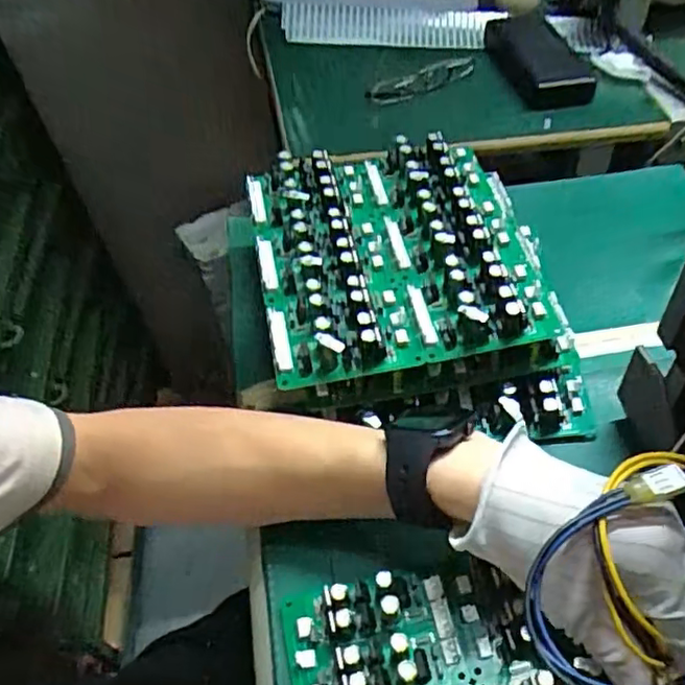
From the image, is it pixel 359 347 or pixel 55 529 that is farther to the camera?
pixel 55 529

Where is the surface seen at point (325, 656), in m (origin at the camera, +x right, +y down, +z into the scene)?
(-0.009, 0.163, 0.323)

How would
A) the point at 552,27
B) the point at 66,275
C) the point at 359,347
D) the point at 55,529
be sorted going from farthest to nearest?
the point at 66,275 → the point at 55,529 → the point at 552,27 → the point at 359,347

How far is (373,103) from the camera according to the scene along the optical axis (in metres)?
0.718

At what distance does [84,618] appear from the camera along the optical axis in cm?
100.0

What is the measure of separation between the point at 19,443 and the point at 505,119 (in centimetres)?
54.2

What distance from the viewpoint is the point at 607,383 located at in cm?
40.5

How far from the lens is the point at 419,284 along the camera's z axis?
1.399 ft

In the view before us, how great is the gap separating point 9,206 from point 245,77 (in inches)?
16.14

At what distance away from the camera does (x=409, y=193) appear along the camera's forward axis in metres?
0.485

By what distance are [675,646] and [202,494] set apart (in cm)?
25.2

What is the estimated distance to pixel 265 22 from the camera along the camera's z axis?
813 mm

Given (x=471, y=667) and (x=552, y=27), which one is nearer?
(x=471, y=667)

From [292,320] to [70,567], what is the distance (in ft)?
2.503

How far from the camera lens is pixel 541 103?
2.353 ft

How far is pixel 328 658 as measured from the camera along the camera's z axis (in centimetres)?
32.1

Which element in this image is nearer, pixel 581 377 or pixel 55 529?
pixel 581 377

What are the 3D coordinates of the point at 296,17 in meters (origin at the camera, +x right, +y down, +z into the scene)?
(-0.046, -0.359, 0.793)

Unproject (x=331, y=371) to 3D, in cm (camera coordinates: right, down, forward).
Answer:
(-0.5, 1.8, 38.4)

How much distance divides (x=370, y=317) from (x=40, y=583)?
0.704m

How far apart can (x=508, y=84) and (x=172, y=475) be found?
21.53 inches

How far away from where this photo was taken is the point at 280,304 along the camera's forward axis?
423mm

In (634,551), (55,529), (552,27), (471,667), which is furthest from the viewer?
(55,529)
